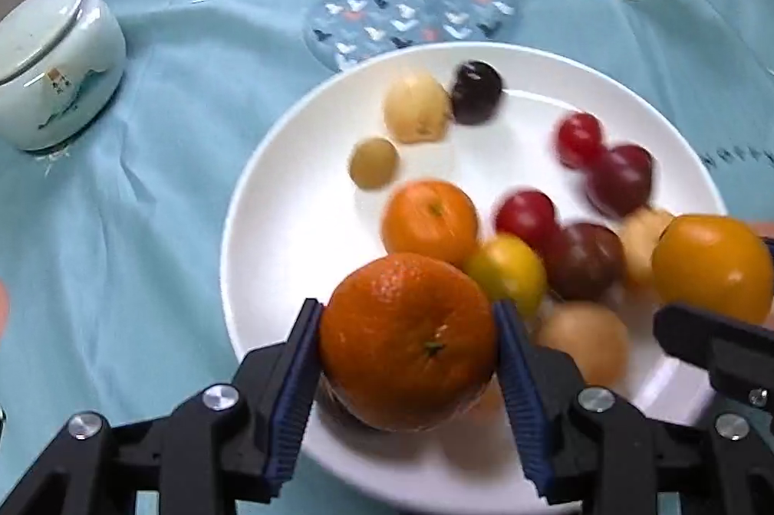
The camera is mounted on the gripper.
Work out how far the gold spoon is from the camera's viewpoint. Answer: This image doesn't seem to have a gold spoon in it.
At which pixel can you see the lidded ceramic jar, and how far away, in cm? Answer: (49, 79), 25.0 cm
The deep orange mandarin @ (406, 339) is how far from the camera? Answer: Relative to the camera, the deep orange mandarin @ (406, 339) sits at a depth of 9.8 cm.
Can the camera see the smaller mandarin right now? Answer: Yes
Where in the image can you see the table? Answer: (115, 162)
